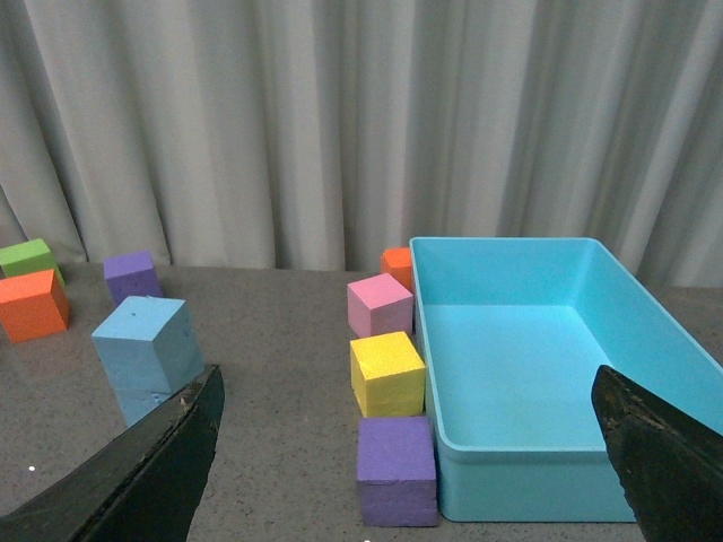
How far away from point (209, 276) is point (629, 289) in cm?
56.2

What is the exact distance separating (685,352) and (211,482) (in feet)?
1.407

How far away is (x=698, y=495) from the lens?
0.236 ft

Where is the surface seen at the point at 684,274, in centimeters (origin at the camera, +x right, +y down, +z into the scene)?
(49.4, -0.3, 68.5)

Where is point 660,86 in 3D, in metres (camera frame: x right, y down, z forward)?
(0.393, -0.251, 0.587)

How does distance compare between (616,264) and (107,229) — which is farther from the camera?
(107,229)

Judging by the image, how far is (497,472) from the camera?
31.2cm

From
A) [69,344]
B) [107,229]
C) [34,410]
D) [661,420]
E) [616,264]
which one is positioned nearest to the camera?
[661,420]

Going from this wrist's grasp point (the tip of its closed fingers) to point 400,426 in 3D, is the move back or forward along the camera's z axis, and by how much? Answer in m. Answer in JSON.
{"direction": "forward", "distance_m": 0.261}

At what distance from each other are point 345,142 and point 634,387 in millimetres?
600

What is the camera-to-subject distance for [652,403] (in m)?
0.084

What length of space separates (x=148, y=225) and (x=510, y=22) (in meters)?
0.570

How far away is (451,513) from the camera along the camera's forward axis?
0.346 meters

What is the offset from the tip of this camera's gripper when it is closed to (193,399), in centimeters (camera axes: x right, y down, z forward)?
(-4.0, 0.1, -1.6)

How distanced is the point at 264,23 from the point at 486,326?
47.7 cm

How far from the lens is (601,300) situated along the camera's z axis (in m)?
0.541

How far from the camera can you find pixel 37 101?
0.614m

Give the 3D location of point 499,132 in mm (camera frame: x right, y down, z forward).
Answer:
(184, -193, 600)

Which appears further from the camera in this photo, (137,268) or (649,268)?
(649,268)

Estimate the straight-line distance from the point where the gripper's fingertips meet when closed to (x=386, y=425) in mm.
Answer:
280

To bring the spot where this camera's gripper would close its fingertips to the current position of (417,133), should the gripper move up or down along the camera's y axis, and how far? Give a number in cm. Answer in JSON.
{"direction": "up", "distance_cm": 21.8}

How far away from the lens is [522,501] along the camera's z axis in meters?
0.333

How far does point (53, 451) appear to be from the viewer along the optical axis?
1.359 feet

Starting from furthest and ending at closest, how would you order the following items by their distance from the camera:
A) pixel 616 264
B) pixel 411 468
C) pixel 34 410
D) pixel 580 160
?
pixel 580 160 > pixel 616 264 > pixel 34 410 > pixel 411 468

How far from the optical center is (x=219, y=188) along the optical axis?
2.097 ft

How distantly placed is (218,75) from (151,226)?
259mm

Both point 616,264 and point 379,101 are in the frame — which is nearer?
point 616,264
